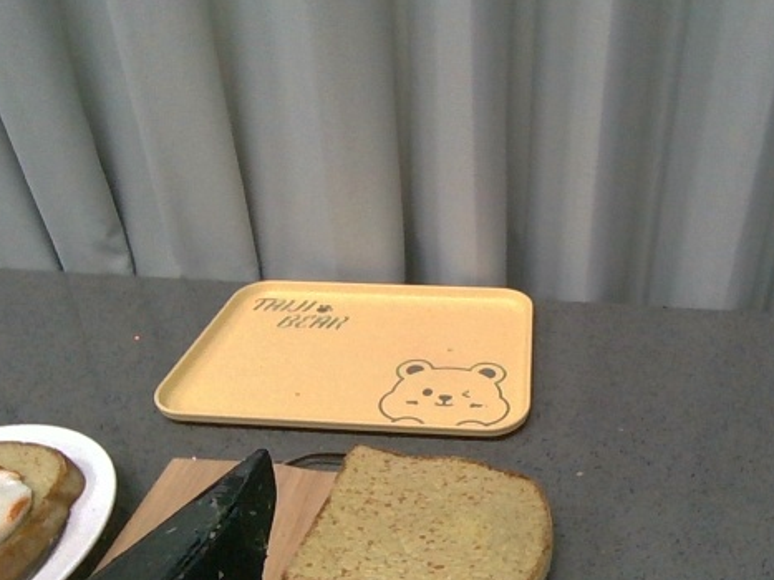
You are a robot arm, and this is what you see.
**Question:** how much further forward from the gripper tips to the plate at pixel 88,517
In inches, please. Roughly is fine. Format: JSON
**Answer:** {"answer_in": 8}

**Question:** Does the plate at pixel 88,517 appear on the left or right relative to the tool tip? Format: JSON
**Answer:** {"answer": "left"}

